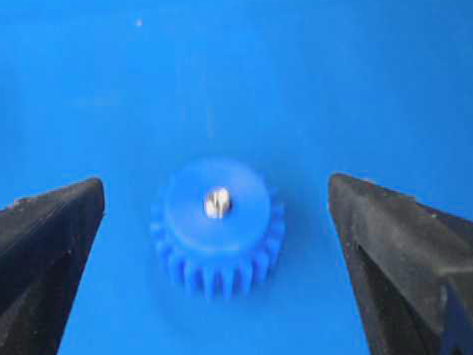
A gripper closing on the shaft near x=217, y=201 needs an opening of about 1.2 centimetres.
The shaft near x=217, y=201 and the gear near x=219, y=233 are 1.5 centimetres apart.
